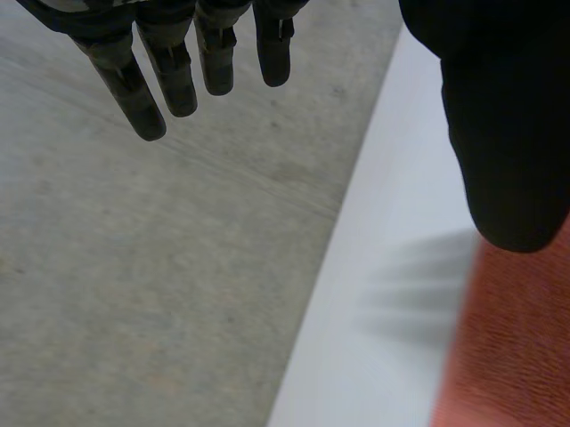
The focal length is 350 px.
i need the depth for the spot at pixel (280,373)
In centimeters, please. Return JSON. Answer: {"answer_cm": 49.2}
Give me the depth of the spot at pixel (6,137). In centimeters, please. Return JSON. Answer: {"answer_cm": 47.2}
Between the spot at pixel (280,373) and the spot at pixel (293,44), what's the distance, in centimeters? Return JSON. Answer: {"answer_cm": 54.3}
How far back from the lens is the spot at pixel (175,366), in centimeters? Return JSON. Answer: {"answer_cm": 46.3}
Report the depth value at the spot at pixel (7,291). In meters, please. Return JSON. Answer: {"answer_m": 0.435}
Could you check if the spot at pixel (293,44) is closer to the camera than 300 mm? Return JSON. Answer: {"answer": false}
